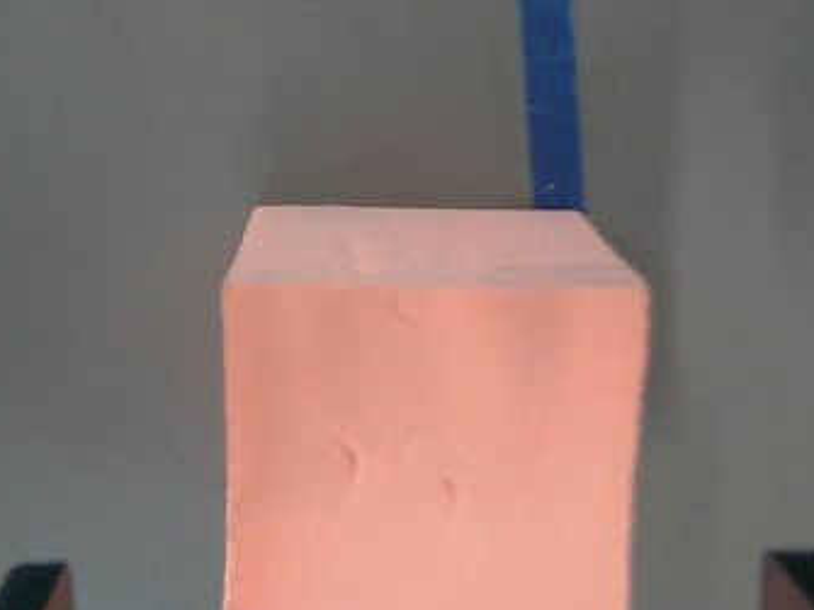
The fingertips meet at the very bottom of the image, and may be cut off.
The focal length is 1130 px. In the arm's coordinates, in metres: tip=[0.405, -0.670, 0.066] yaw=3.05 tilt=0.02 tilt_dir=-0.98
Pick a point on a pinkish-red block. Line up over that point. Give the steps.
Pinkish-red block: at (436, 365)
Going straight down, the gripper lands at: (408, 566)
Offset right in the picture ≈ 0.004 m
Offset up in the picture ≈ 0.031 m
Picture right, in the arm's axes = (cos(yaw), sin(yaw)) = (cos(3.05), sin(3.05)) = (-0.996, 0.091)
Picture up, in the arm's axes = (-sin(yaw), cos(yaw)) = (-0.091, -0.996)
Move = offset right * picture right + offset up * picture up = 0.004 * (-0.996, 0.091) + 0.031 * (-0.091, -0.996) = (-0.007, -0.031) m
New position = tip + move = (0.405, -0.670) + (-0.007, -0.031) = (0.398, -0.701) m
Distance to move = sqrt((-0.007)^2 + (-0.031)^2) = 0.032 m
Lined up before the move (within 0.02 m)? 0.032 >= 0.02, so no
